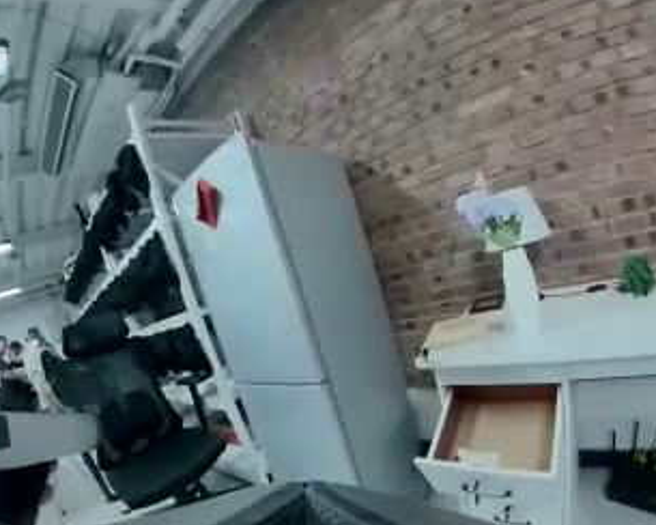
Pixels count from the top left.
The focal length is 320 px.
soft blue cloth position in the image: Not in the image
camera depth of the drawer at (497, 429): 690 mm
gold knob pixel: Not visible
